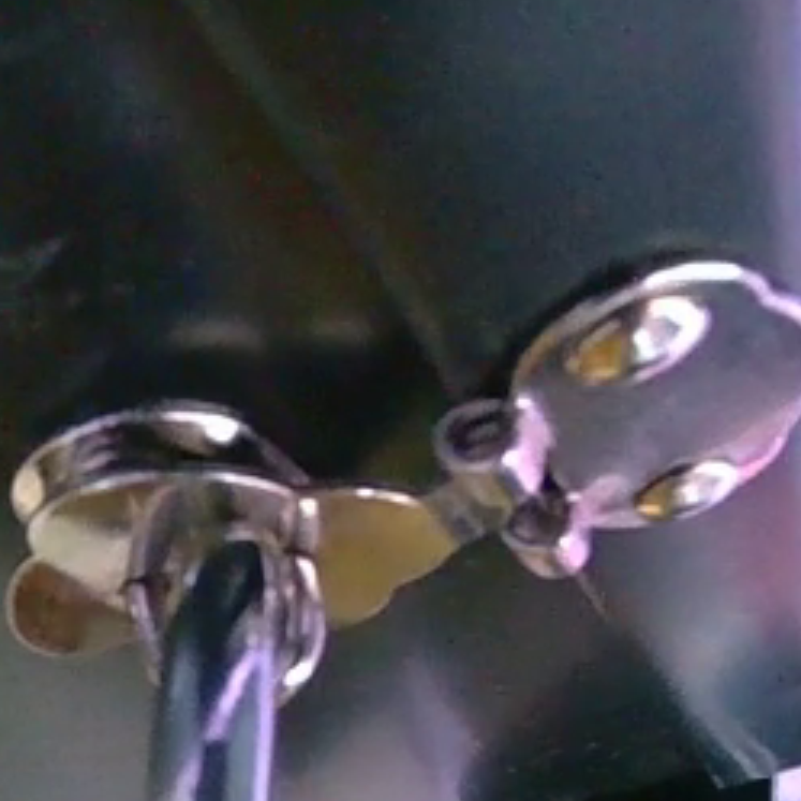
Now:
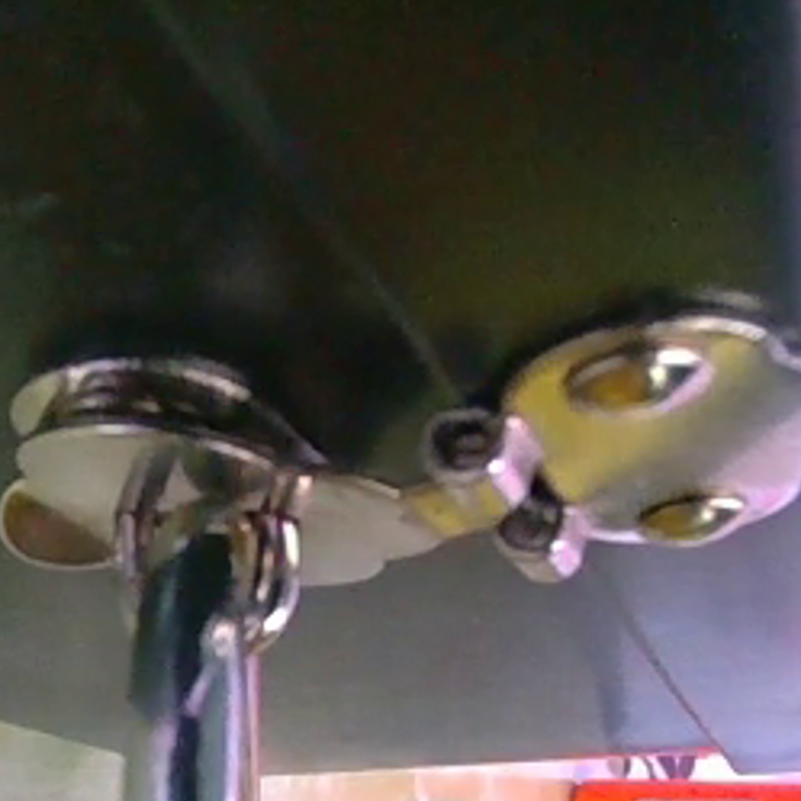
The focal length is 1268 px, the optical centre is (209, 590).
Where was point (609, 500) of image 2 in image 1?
moved
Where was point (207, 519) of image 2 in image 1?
moved
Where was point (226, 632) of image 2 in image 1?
moved
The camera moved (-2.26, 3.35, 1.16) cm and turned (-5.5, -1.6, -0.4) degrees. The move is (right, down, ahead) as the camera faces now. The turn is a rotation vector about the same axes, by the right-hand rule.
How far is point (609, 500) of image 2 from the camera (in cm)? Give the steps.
Same point in image 1: it moved, so can't triangulate
Depth by eye ≈ 7.8 cm
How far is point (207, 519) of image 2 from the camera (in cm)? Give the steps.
Same point in image 1: it moved, so can't triangulate
Depth by eye ≈ 7.1 cm
